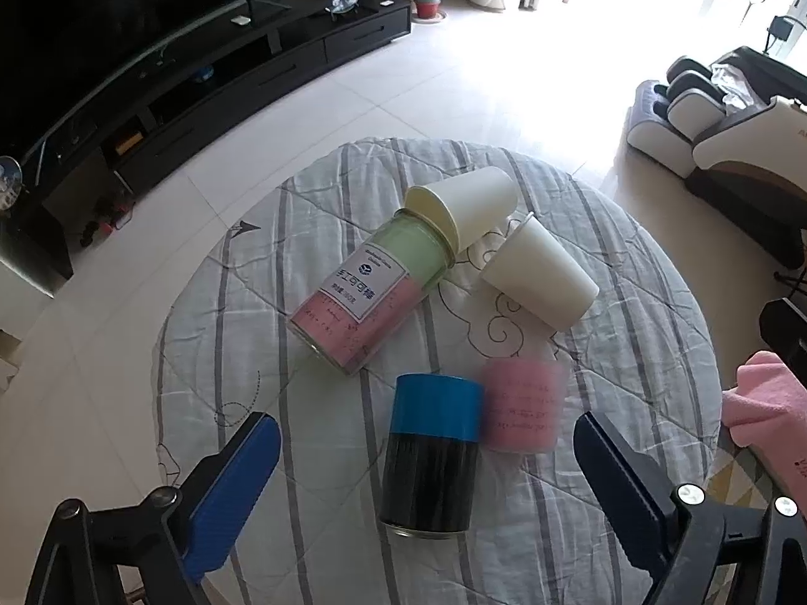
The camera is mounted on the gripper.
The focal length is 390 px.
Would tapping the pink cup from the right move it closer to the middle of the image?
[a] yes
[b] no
a
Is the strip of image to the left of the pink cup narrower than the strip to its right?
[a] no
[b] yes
a
